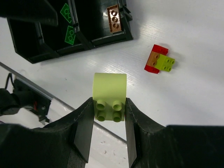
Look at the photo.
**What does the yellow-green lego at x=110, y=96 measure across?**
About 3.1 cm.

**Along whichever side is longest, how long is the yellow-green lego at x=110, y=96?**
4.8 cm.

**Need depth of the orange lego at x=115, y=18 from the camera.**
Depth: 35.2 cm.

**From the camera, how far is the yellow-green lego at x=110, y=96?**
About 12.9 cm.

